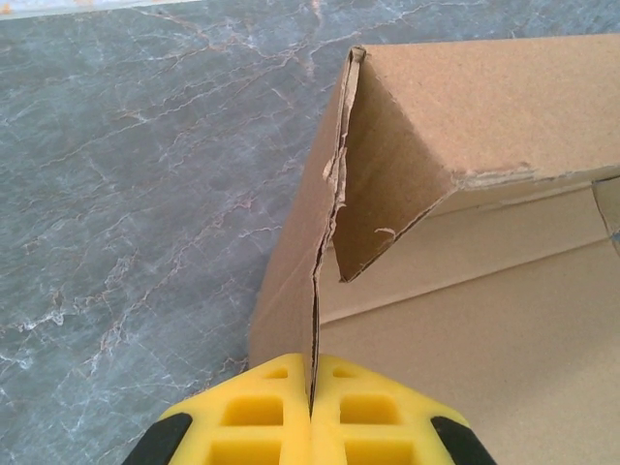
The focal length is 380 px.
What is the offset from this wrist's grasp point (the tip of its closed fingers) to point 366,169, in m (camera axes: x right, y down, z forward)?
(0.016, -0.053, 0.015)

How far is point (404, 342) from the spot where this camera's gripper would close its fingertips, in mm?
153

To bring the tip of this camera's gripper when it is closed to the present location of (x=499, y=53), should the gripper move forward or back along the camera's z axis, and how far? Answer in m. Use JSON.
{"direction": "forward", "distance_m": 0.023}

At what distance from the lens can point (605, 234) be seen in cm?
29.7

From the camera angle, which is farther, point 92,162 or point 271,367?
point 92,162

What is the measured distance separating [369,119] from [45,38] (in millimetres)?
281

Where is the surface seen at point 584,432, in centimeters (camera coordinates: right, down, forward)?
(17.8, 12.7, 24.1)

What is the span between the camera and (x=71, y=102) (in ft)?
0.83

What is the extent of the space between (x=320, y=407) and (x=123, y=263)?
192 mm

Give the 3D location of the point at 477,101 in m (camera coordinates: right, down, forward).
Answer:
(0.047, -0.036, 0.103)

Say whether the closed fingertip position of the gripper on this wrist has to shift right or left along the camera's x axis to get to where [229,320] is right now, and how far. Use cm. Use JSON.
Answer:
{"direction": "left", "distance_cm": 4.6}

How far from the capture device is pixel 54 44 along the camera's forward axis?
0.873 feet

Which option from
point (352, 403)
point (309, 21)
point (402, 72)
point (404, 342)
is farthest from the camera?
point (309, 21)

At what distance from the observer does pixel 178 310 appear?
22.1cm

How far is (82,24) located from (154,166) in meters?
0.13

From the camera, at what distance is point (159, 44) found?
0.28 m

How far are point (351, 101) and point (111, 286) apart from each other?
0.18m

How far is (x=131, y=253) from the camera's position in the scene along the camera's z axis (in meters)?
0.23

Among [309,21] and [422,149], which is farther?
[309,21]

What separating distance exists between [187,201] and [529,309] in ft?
0.80

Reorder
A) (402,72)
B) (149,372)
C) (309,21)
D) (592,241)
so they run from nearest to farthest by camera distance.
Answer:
(402,72), (149,372), (592,241), (309,21)

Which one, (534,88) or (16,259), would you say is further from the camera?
(16,259)

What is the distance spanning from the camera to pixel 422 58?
10.3 cm

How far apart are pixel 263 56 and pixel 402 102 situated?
24.3 centimetres

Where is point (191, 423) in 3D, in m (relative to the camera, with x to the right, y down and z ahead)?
(-0.018, 0.031, 0.061)

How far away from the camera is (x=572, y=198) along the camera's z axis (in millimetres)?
294

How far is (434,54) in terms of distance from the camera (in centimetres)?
10.5
